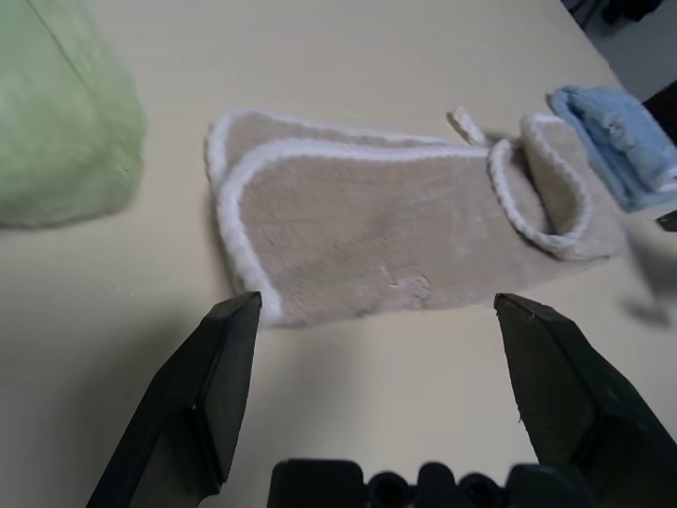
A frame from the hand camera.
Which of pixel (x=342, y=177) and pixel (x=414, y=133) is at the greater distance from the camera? pixel (x=414, y=133)
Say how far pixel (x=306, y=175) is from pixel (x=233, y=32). 118 mm
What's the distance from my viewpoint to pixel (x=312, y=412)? 179 mm
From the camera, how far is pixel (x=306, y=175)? 231 mm
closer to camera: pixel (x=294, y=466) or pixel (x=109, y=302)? pixel (x=294, y=466)
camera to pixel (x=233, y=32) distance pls 269 mm
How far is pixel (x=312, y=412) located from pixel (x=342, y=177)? 132 mm
